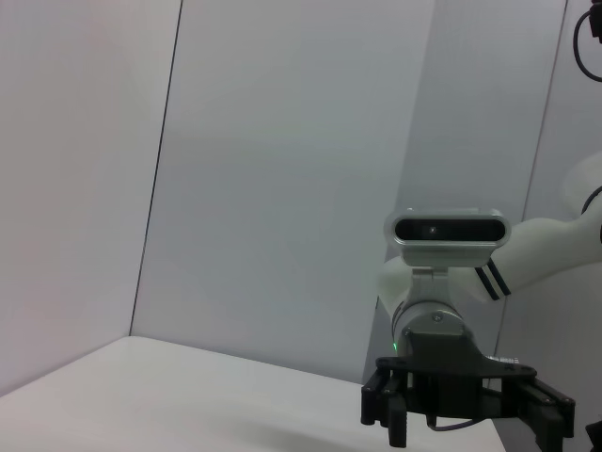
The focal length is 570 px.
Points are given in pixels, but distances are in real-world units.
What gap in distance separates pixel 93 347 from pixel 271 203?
1.133ft

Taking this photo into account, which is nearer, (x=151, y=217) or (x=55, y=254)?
(x=55, y=254)

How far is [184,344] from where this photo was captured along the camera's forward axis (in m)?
0.96

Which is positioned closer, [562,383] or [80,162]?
[80,162]

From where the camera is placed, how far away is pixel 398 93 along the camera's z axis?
34.84 inches

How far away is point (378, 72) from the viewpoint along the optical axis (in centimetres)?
88.7

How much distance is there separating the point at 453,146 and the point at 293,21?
1.082 ft

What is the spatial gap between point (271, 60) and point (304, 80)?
0.06 meters

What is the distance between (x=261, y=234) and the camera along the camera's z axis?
3.050ft

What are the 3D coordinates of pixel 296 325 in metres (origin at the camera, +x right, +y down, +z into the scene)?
(0.003, 0.158, 0.932)

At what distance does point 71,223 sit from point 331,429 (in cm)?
42.1

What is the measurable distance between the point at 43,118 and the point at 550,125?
2.589ft

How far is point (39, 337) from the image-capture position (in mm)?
721

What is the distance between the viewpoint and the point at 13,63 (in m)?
0.58

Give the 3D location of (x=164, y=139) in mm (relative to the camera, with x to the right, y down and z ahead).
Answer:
(-214, -145, 942)

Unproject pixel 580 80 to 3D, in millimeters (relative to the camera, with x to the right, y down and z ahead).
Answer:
(479, -248, 970)

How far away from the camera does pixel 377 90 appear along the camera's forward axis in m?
0.89

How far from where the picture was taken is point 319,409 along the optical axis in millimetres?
777

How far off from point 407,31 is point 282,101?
0.711 ft

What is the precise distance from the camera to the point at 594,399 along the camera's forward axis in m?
1.01
